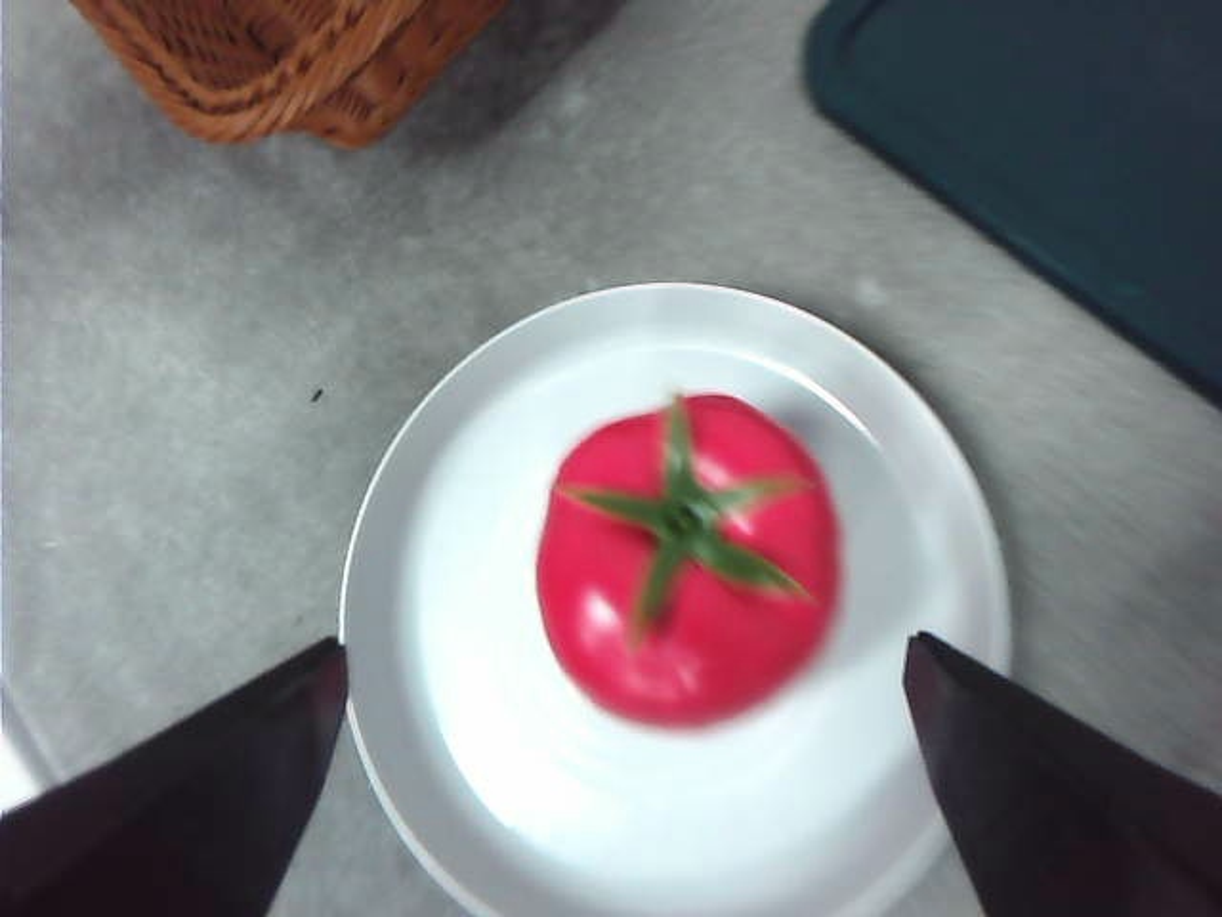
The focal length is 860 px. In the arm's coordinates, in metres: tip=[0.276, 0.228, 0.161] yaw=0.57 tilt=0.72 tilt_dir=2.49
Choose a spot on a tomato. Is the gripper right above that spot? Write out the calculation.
Tomato: pixel (688, 558)
Where the gripper would land: (726, 686)
Offset right in the picture ≈ -0.006 m
Offset up in the picture ≈ 0.026 m
Picture right, in the arm's axes = (cos(yaw), sin(yaw)) = (cos(0.57), sin(0.57)) = (0.842, 0.540)
Picture up, in the arm's axes = (-sin(yaw), cos(yaw)) = (-0.540, 0.842)
Move = offset right * picture right + offset up * picture up = -0.006 * (0.842, 0.540) + 0.026 * (-0.540, 0.842) = (-0.019, 0.019) m
New position = tip + move = (0.276, 0.228) + (-0.019, 0.019) = (0.257, 0.247) m
Distance to move = sqrt((-0.019)^2 + 0.019^2) = 0.027 m
Lined up (within 0.02 m)? 0.027 >= 0.02, so no
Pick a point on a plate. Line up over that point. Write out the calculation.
Plate: pixel (461, 575)
Where the gripper would land: (726, 686)
Offset right in the picture ≈ -0.089 m
Offset up in the picture ≈ 0.035 m
Picture right, in the arm's axes = (cos(yaw), sin(yaw)) = (cos(0.57), sin(0.57)) = (0.842, 0.540)
Picture up, in the arm's axes = (-sin(yaw), cos(yaw)) = (-0.540, 0.842)
Move = offset right * picture right + offset up * picture up = -0.089 * (0.842, 0.540) + 0.035 * (-0.540, 0.842) = (-0.094, -0.019) m
New position = tip + move = (0.276, 0.228) + (-0.094, -0.019) = (0.182, 0.209) m
Distance to move = sqrt((-0.094)^2 + (-0.019)^2) = 0.096 m
Lined up to begin with (within 0.02 m)? 0.096 >= 0.02, so no
